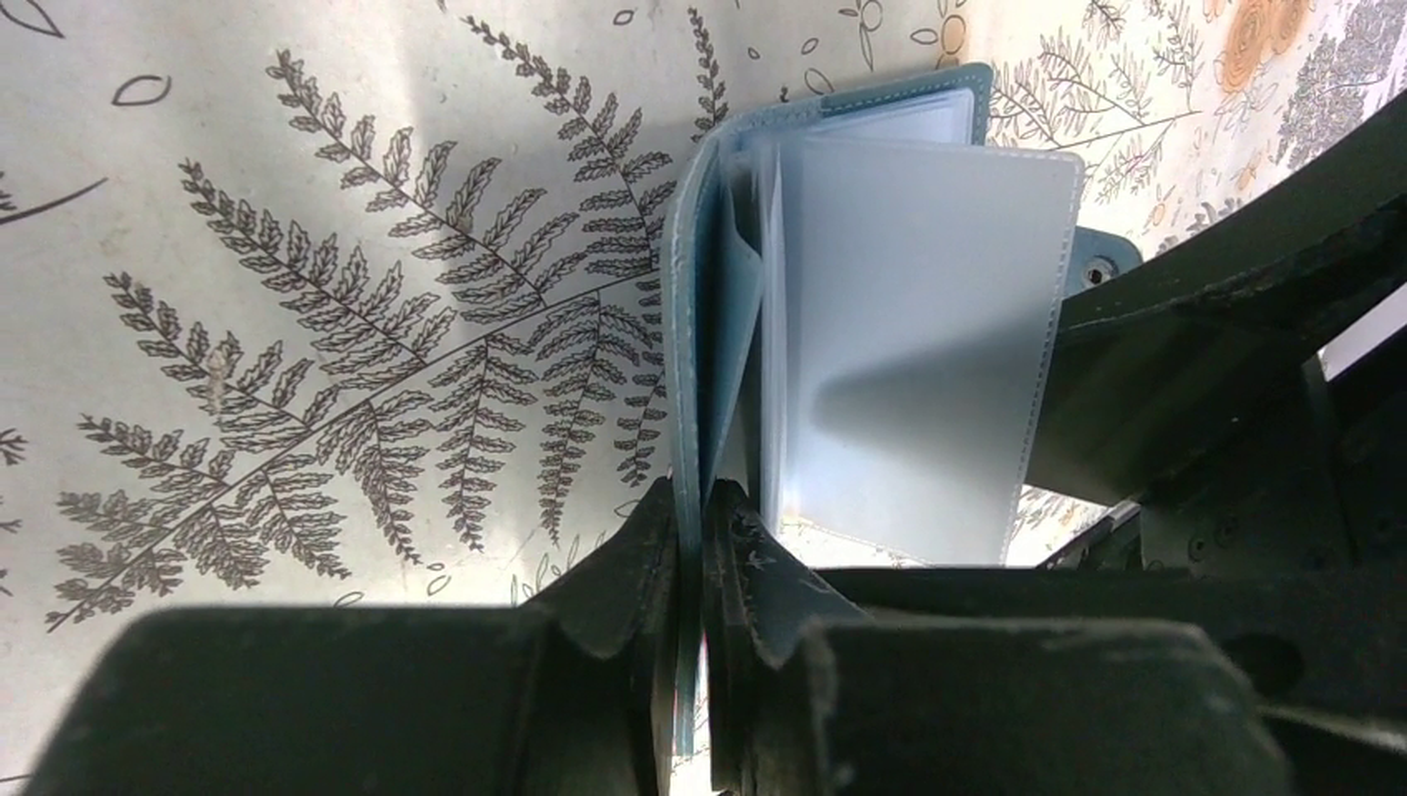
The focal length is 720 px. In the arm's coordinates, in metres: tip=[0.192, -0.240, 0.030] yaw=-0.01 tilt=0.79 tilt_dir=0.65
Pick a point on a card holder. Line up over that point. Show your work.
Card holder: pixel (905, 332)
Spot straight below the gripper: (639, 456)
Gap right in the image ≈ 0.040 m
Gap up in the image ≈ 0.032 m
Image right, in the arm's axes = (cos(yaw), sin(yaw)) = (cos(-0.01), sin(-0.01)) = (1.000, -0.010)
Image up, in the arm's axes = (-sin(yaw), cos(yaw)) = (0.010, 1.000)
Move = gap right * image right + gap up * image up = 0.040 * (1.000, -0.010) + 0.032 * (0.010, 1.000) = (0.040, 0.032) m
New position = tip + move = (0.192, -0.240) + (0.040, 0.032) = (0.232, -0.208) m
Distance to move = sqrt(0.040^2 + 0.032^2) = 0.051 m
Lined up before the move (within 0.02 m)? 0.051 >= 0.02, so no
